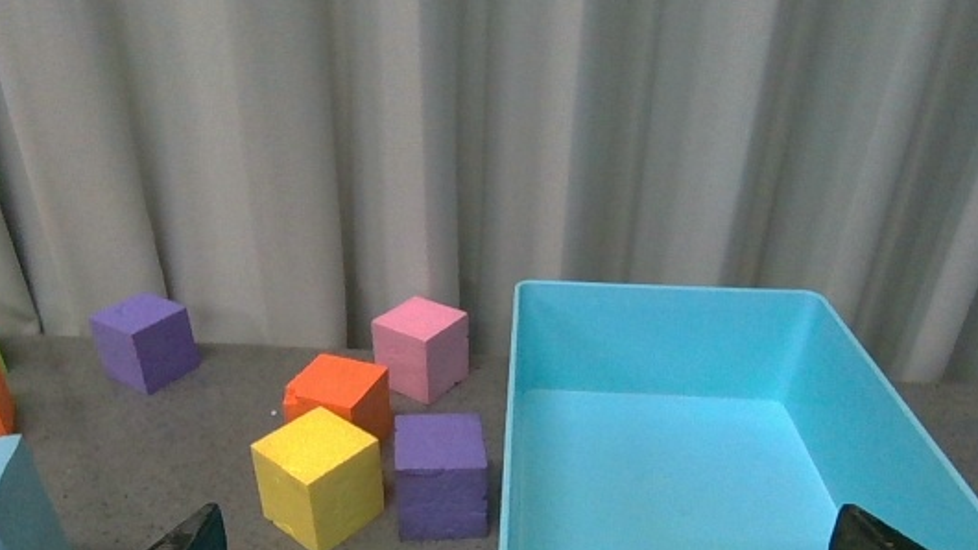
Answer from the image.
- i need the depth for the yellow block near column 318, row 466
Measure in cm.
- approx. 45.3 cm
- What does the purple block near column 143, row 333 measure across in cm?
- approx. 8.7 cm
